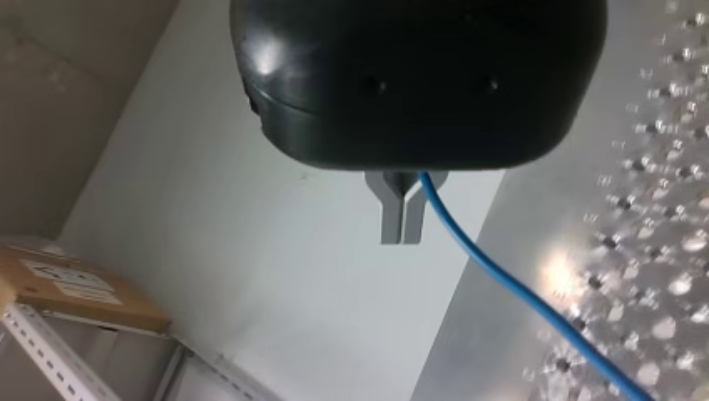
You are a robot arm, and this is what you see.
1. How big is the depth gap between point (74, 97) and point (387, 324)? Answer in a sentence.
Point (74, 97) is farther from the camera than point (387, 324) by 97 cm.
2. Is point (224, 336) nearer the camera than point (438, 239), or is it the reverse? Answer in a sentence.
Between point (224, 336) and point (438, 239), the one closer to the camera is point (438, 239).
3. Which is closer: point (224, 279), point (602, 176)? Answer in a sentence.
Between point (602, 176) and point (224, 279), the nearer to the camera turns out to be point (602, 176).
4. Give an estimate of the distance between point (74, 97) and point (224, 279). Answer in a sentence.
Taking depth into account, point (74, 97) and point (224, 279) are 120 cm apart.
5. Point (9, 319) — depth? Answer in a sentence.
The distance between the lens and point (9, 319) is 105 cm.
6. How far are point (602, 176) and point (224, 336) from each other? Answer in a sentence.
Taking depth into account, point (602, 176) and point (224, 336) are 123 cm apart.
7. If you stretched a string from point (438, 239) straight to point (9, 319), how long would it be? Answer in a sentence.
The estimated distance from point (9, 319) to point (438, 239) is 91 cm.
